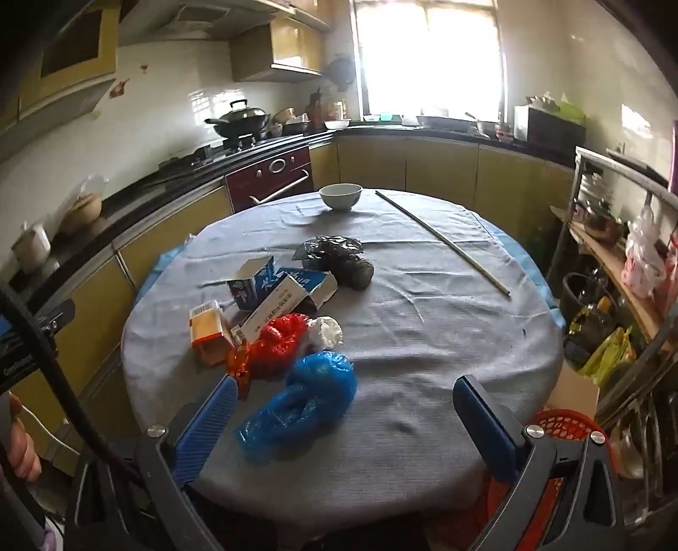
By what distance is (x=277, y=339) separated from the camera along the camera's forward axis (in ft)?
0.95

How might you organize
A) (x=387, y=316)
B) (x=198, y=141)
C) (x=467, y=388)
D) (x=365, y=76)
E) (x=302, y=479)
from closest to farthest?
1. (x=467, y=388)
2. (x=302, y=479)
3. (x=387, y=316)
4. (x=198, y=141)
5. (x=365, y=76)

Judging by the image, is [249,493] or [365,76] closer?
[249,493]

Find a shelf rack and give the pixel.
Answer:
(615,254)

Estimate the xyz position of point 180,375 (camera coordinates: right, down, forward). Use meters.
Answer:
(-0.224, 0.105, 0.298)

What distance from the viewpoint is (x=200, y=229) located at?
26.45 inches

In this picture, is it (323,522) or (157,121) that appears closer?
(323,522)

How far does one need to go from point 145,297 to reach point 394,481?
0.56 metres

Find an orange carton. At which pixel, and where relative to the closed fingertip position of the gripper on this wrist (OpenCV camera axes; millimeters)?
(206,326), offset (-178, -1, 174)

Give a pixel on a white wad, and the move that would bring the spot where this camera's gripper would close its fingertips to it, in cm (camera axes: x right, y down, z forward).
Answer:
(326, 331), offset (-2.1, 0.2, 18.4)

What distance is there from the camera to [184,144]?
979 millimetres

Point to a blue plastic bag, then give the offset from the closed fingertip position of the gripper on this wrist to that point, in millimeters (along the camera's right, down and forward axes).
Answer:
[305, 399], offset (-35, 53, 91)

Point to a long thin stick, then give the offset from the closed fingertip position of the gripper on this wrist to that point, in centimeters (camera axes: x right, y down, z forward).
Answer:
[442,238], offset (21.1, -16.5, 39.0)

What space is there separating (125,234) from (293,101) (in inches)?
75.40

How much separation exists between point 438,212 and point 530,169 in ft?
3.42

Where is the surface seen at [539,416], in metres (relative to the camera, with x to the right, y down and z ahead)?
(0.266, 0.159, 0.253)

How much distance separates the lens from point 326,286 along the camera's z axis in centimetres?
38.3

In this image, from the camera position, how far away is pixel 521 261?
0.44m

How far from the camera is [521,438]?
2.40 inches

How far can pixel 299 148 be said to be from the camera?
41.50 inches

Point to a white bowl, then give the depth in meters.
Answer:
(340,196), 0.621 meters

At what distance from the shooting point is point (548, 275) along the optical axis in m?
0.87

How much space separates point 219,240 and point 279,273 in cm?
32.8
